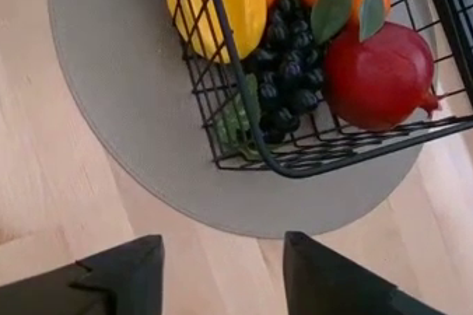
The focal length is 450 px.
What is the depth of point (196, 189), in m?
0.35
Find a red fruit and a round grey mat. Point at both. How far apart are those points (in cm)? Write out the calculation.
Red fruit: at (379, 76), depth ≈ 32.8 cm
Round grey mat: at (108, 83), depth ≈ 33.8 cm
Difference across the image ≈ 20.1 cm
Depth difference = 33.8 - 32.8 = 1.0 cm
Straight-line distance = sqrt(difference across the image^2 + depth difference^2) = sqrt(20.1^2 + 1.0^2) = 20.1 cm
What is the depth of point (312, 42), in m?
0.35
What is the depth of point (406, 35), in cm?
33.1
